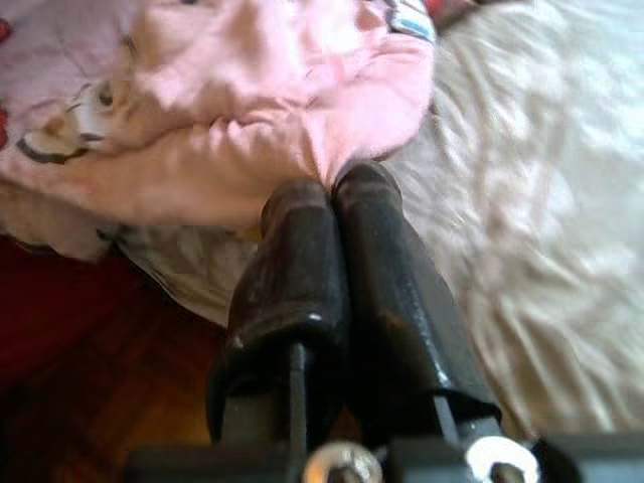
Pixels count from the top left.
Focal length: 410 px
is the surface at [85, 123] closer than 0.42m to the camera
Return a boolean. True
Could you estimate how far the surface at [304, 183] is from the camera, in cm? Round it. 8cm
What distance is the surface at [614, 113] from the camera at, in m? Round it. 0.45m
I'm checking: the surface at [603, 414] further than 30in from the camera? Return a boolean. False
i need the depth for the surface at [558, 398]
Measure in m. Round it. 0.31m
